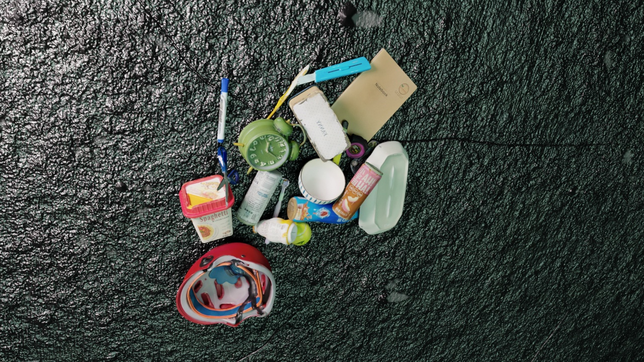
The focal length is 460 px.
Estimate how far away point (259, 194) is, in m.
1.099
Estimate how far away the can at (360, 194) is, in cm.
114.8
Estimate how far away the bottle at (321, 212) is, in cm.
121.4
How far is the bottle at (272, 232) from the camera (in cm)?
115.9
